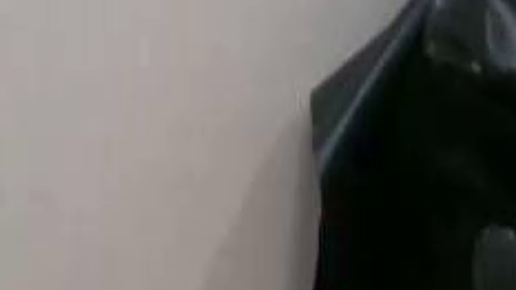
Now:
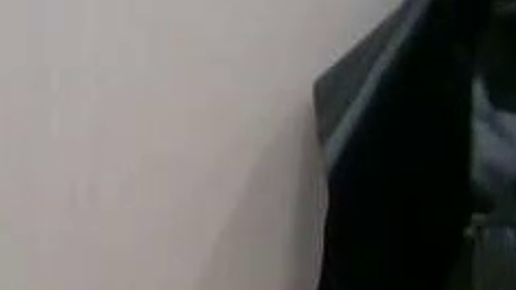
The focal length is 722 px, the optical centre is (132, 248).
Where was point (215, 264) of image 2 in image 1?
[217, 269]
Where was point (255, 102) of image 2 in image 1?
[254, 113]
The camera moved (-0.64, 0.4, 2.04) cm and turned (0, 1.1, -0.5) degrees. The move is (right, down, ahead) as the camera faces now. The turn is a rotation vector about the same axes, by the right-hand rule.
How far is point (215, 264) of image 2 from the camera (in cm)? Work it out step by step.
Same point in image 1: (217, 269)
Lens distortion: small
Corrected for the turn = (217, 269) rotated by (0, -1.1, 0.5) degrees = (203, 270)
Disparity in x = 203 - 215 = -12 px
Pixels from centre = 203 - 132 = 71 px
Depth = (focal length * move right - pixels from centre * move ahead) / disparity = (722 * (-0.64) - 71 * 2.04) / (-12) = (-462.08 - 144.84) / (-12) = -606.92 / (-12) = 50.6 cm
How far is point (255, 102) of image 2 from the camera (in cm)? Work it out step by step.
Same point in image 1: (254, 113)
Lens distortion: small, but non-square pixels can throw off triangulation
Depth by eye ~ 47.8 cm
